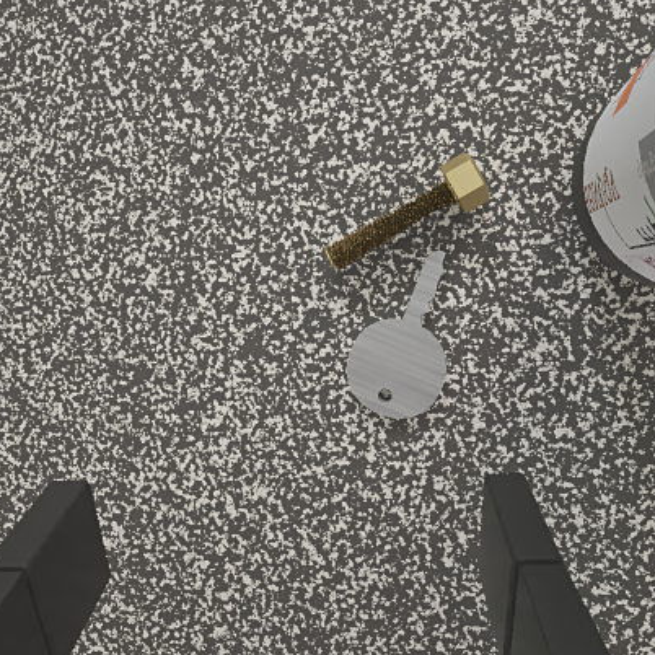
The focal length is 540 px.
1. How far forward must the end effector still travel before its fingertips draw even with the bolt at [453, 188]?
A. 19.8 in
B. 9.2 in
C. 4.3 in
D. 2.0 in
D
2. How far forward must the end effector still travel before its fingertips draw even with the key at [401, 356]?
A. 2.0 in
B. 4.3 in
A
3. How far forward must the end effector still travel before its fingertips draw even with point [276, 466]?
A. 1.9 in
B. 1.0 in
A
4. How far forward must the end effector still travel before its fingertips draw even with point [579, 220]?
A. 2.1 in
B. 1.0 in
A
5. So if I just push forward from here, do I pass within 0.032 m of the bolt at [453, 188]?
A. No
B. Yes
A
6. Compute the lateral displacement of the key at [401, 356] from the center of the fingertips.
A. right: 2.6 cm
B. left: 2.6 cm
A
